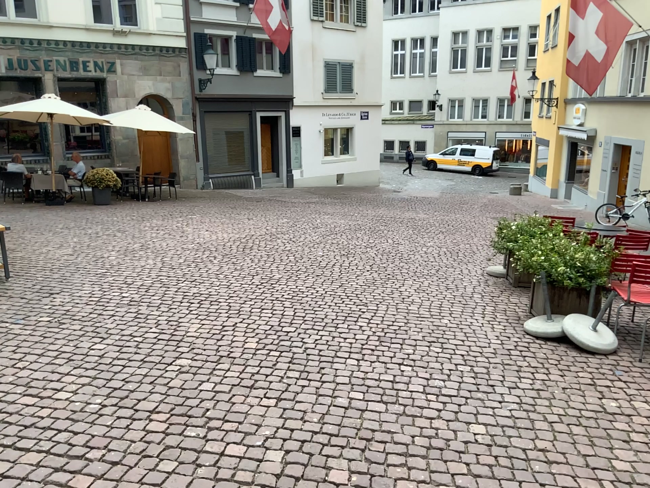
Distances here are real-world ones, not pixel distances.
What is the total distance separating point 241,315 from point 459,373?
6.67 feet

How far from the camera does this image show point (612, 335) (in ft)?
15.2

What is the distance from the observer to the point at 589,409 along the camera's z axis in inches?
134

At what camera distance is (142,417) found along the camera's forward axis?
9.80ft

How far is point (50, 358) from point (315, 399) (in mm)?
1893

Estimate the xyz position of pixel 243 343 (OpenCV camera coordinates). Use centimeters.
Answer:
(-59, 77, 421)

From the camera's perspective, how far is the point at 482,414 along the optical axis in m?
3.25

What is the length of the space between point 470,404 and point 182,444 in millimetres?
1763

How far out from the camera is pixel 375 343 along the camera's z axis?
14.4ft

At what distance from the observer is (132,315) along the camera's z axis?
4.76 m

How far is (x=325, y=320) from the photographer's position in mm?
4879

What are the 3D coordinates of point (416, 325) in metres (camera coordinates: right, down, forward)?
(0.88, 0.74, 4.88)

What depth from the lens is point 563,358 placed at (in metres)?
4.25

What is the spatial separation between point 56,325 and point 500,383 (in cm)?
349

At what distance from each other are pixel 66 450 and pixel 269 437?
996 mm

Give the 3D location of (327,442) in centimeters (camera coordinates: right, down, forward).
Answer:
(4, 104, 283)

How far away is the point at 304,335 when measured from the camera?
4.46 metres
